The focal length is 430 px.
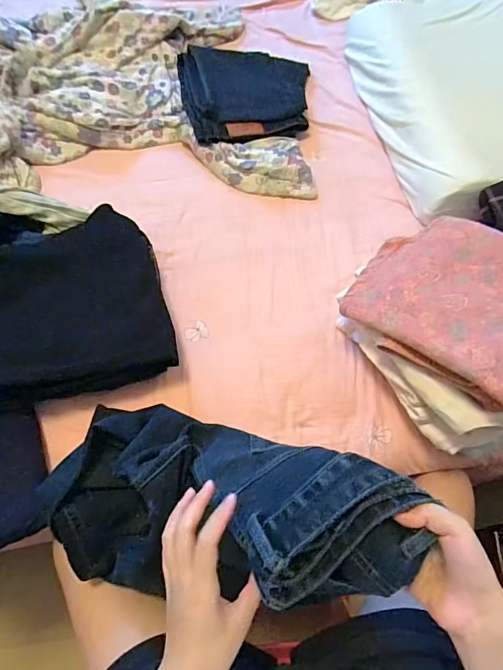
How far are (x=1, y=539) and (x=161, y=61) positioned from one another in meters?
0.952

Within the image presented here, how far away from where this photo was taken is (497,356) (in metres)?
0.481

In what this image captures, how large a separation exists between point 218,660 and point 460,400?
1.207 feet

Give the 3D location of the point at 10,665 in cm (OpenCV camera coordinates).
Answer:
(-55.1, 75.6, 98.7)

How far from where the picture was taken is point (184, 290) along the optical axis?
0.733 m

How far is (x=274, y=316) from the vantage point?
711 millimetres

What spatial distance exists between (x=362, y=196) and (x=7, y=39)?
2.843ft

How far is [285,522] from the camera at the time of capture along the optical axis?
0.342m

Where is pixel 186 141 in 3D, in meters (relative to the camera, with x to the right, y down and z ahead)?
(-0.132, -0.396, 0.879)

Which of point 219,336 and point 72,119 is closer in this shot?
point 219,336

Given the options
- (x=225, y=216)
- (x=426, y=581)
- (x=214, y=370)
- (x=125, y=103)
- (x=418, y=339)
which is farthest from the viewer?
(x=125, y=103)

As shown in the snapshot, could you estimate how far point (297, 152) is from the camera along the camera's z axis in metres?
0.856

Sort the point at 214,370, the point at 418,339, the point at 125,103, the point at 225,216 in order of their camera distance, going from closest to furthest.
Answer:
the point at 418,339
the point at 214,370
the point at 225,216
the point at 125,103

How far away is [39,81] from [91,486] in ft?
2.720

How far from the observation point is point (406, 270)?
582mm

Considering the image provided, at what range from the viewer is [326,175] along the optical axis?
34.10 inches

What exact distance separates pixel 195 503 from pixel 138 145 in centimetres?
76.8

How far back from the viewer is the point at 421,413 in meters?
0.570

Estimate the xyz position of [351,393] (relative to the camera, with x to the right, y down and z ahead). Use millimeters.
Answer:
(150, 87, 647)

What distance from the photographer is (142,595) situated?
1.764 feet

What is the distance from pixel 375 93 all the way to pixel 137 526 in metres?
0.920

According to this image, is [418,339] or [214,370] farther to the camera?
[214,370]

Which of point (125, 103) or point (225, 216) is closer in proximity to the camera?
point (225, 216)
